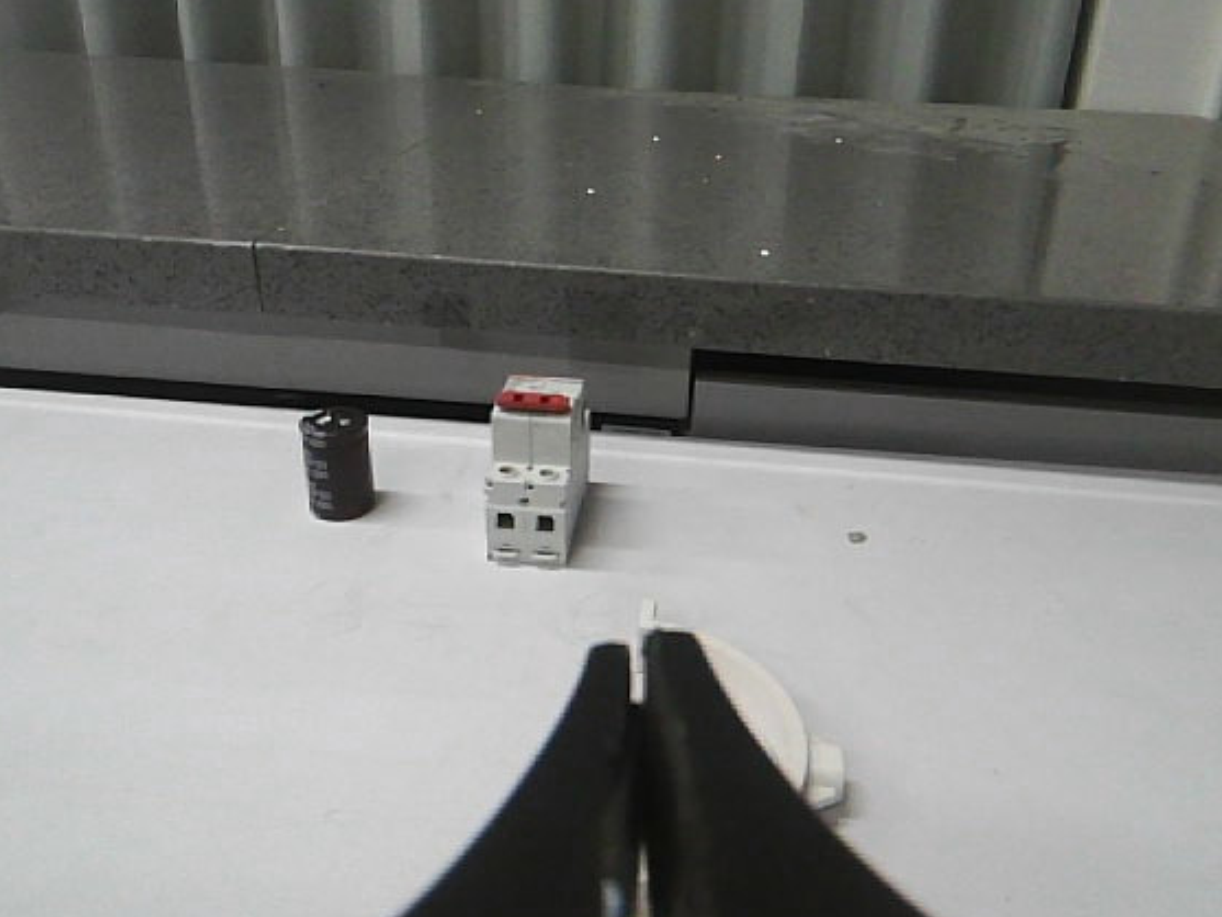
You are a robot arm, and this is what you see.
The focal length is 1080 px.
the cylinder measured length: 5.5 centimetres
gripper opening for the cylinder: 2.9 centimetres
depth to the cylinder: 49.8 centimetres
